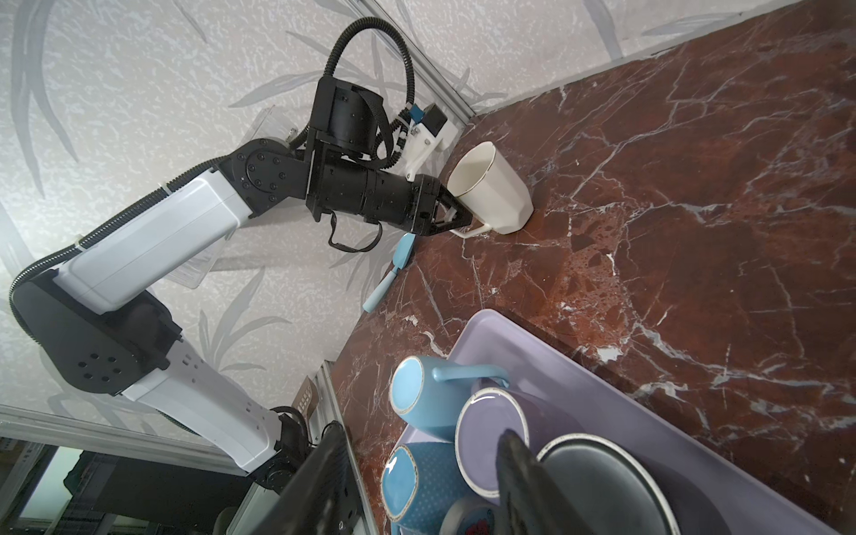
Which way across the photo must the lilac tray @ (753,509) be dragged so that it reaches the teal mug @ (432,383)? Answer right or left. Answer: left
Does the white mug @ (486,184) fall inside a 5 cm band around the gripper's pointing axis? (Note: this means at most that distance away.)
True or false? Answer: False
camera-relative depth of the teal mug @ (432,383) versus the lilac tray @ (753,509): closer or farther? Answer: farther
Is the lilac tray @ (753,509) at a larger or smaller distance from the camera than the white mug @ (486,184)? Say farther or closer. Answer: closer
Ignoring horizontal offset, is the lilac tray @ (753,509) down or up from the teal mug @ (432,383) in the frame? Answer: down
